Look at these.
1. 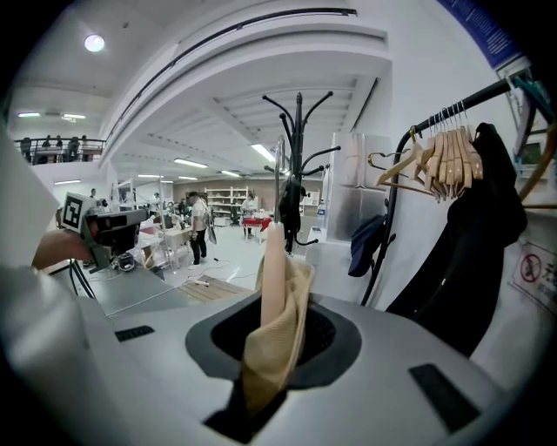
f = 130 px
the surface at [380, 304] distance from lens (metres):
0.69
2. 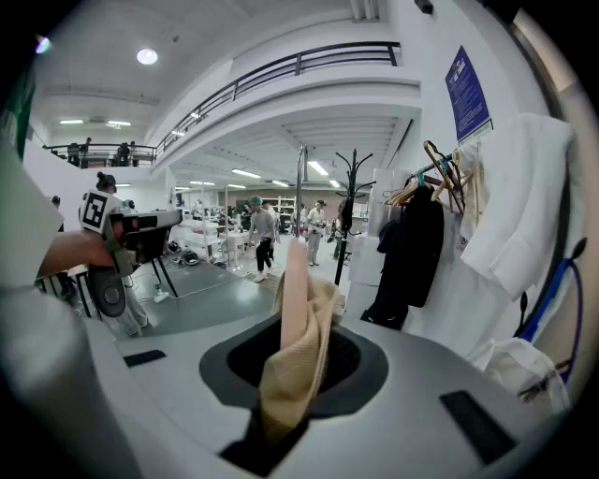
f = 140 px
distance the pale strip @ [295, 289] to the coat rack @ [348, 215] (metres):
1.20
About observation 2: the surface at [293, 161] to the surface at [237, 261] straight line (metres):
3.19
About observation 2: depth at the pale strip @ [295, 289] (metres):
0.06
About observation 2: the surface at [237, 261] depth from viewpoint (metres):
3.44
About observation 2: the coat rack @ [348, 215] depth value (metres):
1.16
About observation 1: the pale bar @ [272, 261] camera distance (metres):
0.07
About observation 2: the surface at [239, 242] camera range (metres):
3.32
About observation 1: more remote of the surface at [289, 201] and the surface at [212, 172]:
surface at [212, 172]
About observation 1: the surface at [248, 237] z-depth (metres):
4.45
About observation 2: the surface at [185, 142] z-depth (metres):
2.28
